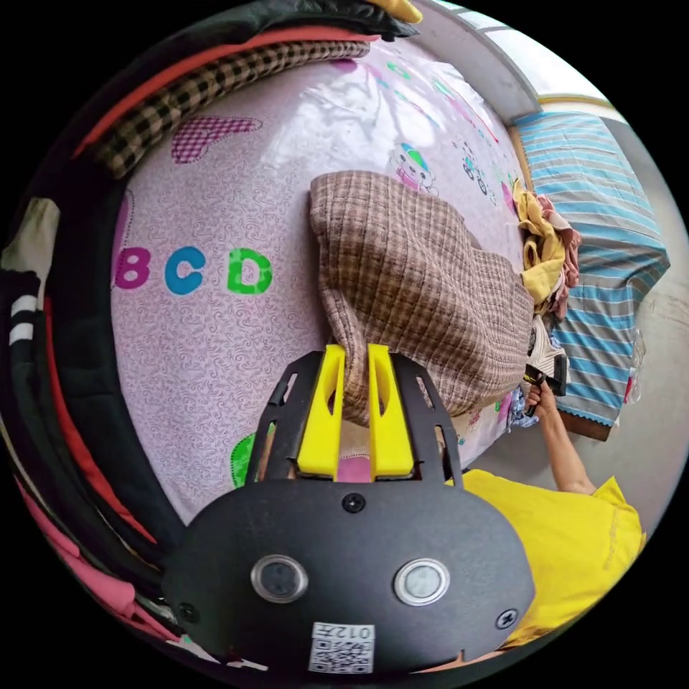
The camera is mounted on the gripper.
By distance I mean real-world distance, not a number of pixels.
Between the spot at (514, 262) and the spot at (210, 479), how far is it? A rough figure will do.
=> 841 mm
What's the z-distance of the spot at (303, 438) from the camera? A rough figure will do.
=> 70 mm
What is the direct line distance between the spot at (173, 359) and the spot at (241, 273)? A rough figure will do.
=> 92 mm
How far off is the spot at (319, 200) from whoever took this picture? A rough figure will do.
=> 130 mm
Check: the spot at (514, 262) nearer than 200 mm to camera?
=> no
